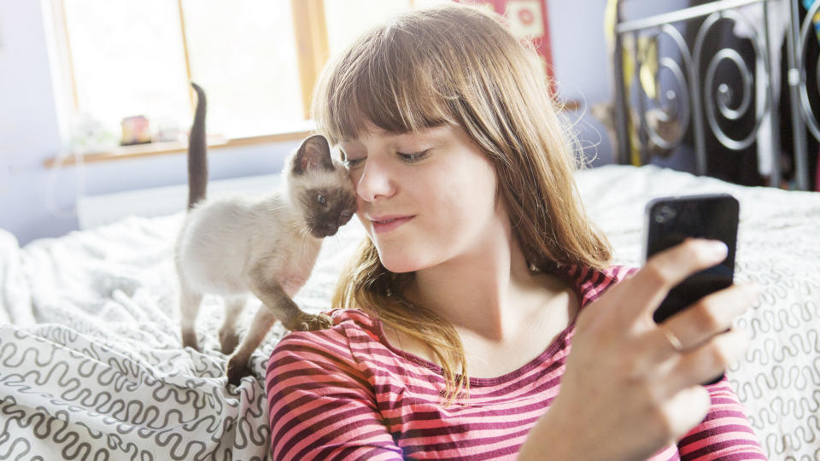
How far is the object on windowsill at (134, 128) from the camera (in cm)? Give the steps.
Opposite edges: (121, 130), (150, 130)
Actual size ~ 14.1 cm
Size in the image = 150 - 121 = 29 px
Focal length ~ 630 px
Distance from the camera = focal length * actual size / size in the image = 630 * 14.1 / 29 = 306.3 cm
